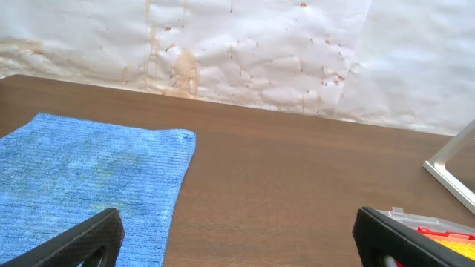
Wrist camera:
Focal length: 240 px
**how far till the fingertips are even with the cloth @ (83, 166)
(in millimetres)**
202 mm.

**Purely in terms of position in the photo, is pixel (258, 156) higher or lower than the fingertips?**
Higher.

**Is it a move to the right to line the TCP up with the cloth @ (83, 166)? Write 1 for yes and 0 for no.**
0

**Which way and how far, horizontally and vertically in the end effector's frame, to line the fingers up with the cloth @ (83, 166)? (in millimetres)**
Left: 228 mm, down: 121 mm.

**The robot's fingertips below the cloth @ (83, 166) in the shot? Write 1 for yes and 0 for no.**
1.

